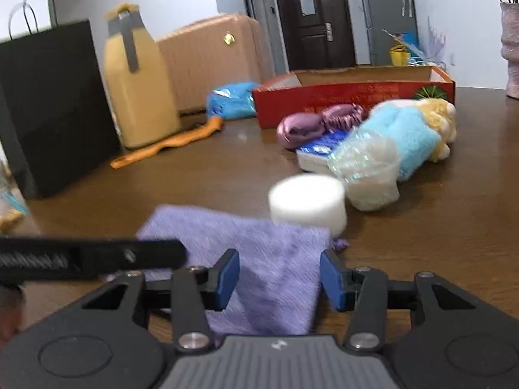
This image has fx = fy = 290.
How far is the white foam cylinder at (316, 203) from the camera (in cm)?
22.7
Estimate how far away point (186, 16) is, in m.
2.56
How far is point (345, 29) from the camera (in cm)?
418.7
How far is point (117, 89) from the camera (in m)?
0.50
